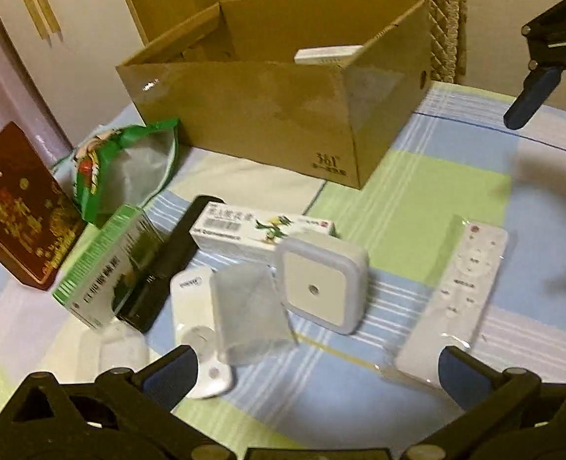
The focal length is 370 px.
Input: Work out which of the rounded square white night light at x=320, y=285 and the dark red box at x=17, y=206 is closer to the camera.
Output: The rounded square white night light.
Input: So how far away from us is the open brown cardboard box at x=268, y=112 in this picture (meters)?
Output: 0.317m.
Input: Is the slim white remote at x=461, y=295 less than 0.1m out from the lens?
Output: Nope.
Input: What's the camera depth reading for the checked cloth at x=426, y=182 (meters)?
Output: 0.315m.
